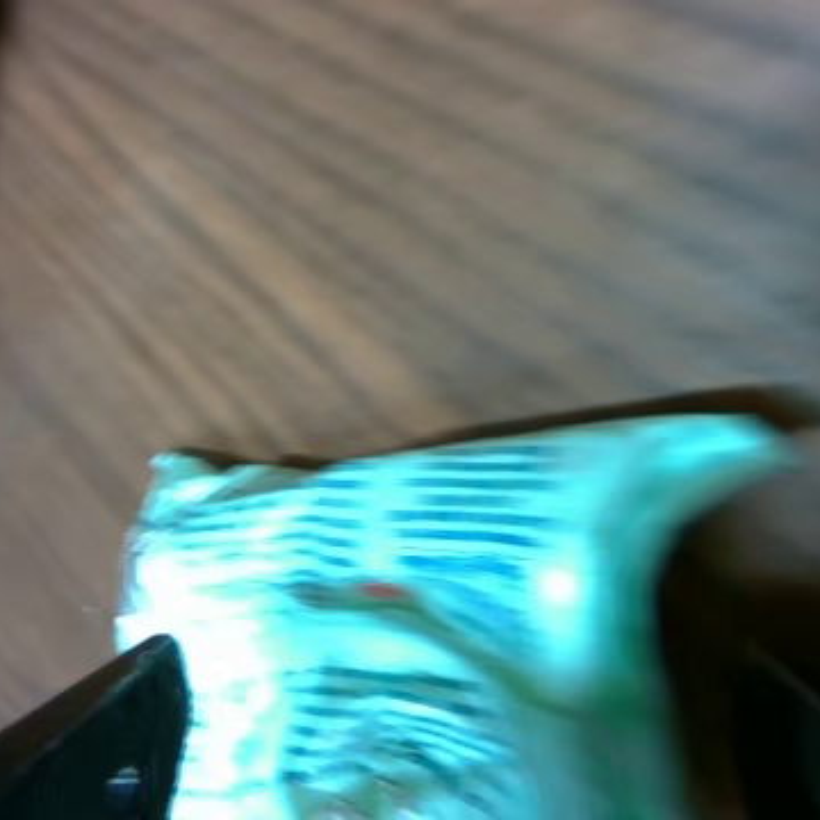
Lining up the fingers on the teal packet means moving them 0.8 cm left and 0.5 cm up.
